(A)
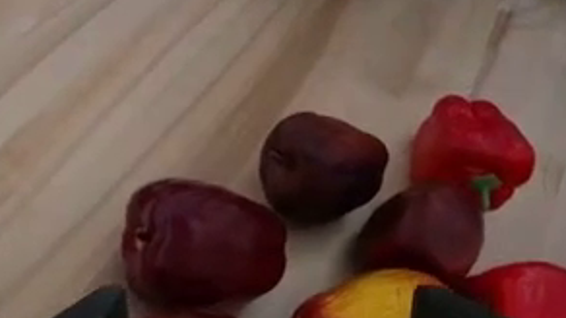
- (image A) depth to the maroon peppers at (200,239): 293 millimetres
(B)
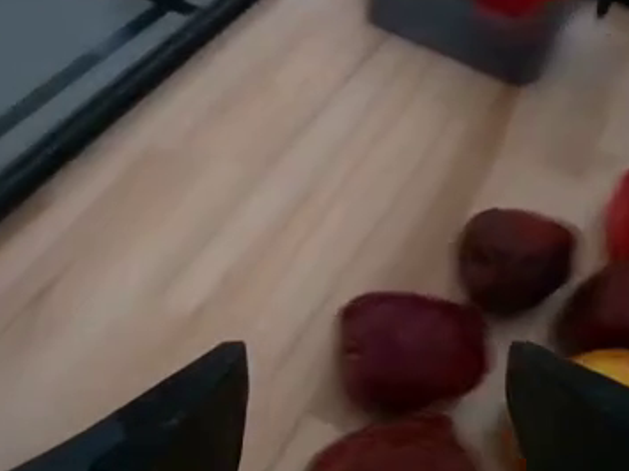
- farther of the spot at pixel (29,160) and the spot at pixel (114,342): the spot at pixel (29,160)
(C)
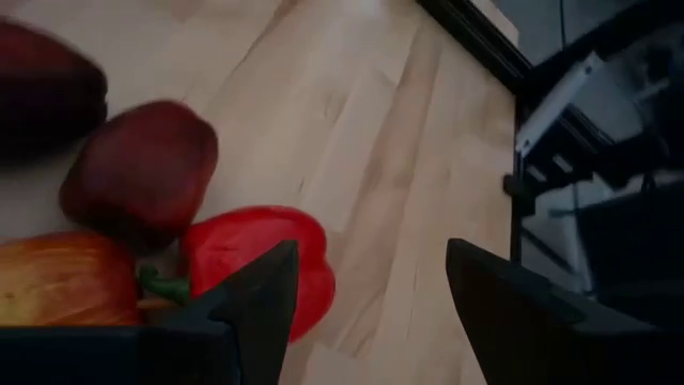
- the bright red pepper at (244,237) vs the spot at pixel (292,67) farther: the spot at pixel (292,67)
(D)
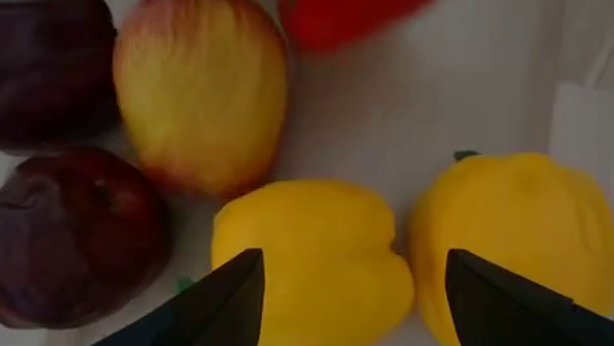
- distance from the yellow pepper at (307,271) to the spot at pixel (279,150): 91 millimetres
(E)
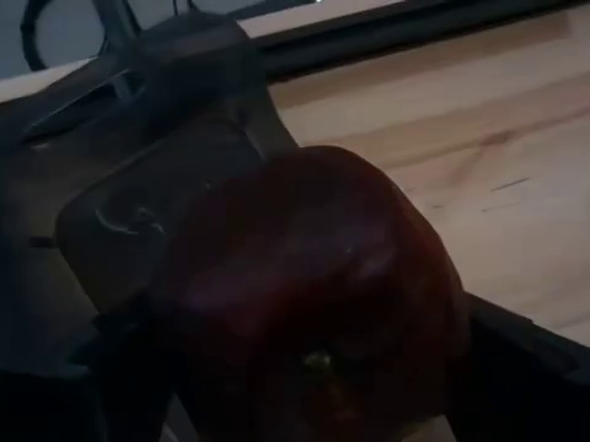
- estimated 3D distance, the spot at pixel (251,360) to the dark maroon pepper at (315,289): 17 millimetres
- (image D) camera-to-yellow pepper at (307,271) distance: 147 millimetres
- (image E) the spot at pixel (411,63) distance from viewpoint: 238 millimetres
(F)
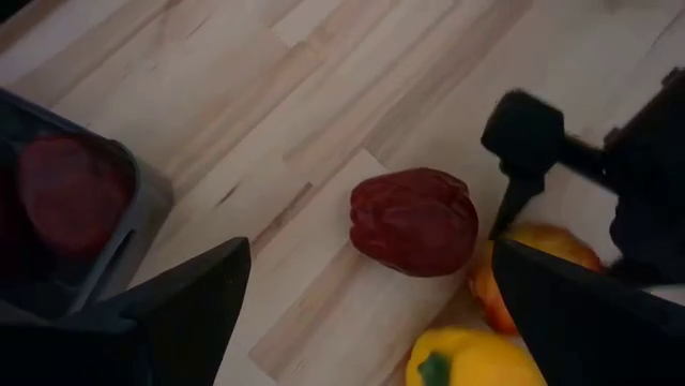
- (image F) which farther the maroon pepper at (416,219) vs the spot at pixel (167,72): the spot at pixel (167,72)
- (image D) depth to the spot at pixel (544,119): 217 millimetres
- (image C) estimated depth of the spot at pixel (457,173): 380 millimetres
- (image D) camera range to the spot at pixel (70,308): 159 millimetres
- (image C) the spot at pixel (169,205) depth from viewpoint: 158 millimetres
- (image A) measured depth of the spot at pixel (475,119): 417 millimetres
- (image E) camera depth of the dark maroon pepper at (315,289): 68 millimetres
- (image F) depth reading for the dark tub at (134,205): 185 millimetres
